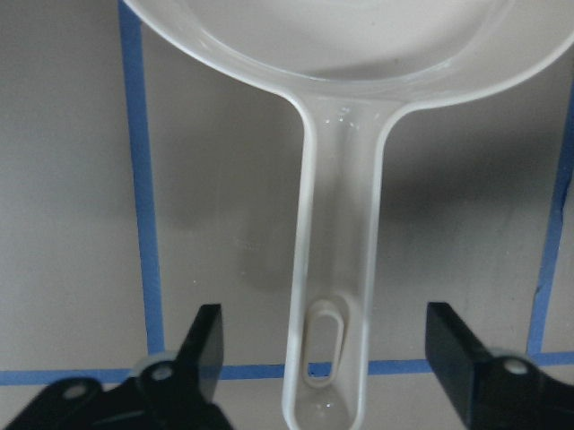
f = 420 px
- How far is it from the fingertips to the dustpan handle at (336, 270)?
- I'd put it at 0.046 m.
